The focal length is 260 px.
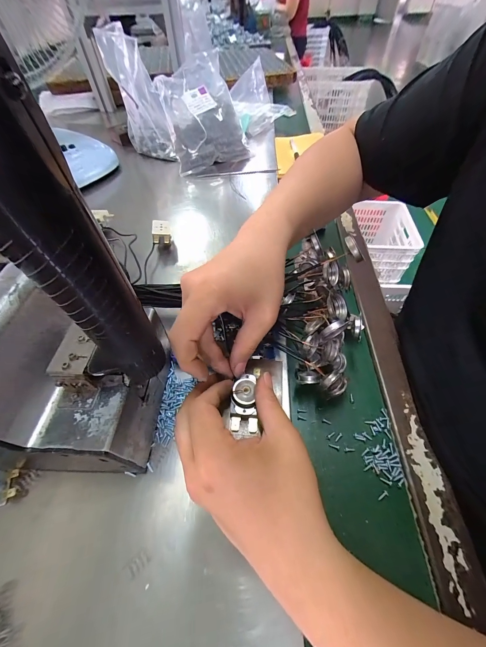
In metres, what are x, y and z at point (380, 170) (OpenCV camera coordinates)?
(0.155, -0.173, 0.295)

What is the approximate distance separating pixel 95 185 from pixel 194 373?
572 mm

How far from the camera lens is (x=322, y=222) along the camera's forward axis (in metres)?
0.32

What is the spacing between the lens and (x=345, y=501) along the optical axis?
0.23 metres

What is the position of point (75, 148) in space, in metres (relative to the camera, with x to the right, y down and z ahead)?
(-0.342, -0.358, 0.533)

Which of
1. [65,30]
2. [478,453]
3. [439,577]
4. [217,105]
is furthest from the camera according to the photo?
[65,30]

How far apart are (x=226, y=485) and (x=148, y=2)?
1029 mm

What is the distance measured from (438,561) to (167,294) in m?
0.34

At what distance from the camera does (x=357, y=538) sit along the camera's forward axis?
0.21 meters

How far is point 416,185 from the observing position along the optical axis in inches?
11.66

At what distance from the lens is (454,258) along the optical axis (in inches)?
10.54

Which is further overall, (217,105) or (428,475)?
(217,105)

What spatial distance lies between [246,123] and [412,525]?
32.81 inches

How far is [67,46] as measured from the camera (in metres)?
0.73

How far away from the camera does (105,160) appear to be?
1.840ft

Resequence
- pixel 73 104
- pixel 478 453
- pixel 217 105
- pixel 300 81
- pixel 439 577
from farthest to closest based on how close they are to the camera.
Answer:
pixel 300 81
pixel 73 104
pixel 217 105
pixel 478 453
pixel 439 577

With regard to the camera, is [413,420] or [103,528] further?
[413,420]

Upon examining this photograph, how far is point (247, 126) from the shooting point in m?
0.67

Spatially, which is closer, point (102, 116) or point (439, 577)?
point (439, 577)

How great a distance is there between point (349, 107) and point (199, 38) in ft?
5.19

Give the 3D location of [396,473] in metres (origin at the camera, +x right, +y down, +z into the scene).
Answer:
(0.140, 0.137, 0.238)

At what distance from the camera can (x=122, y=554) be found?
195mm

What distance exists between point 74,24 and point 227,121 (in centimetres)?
48.8
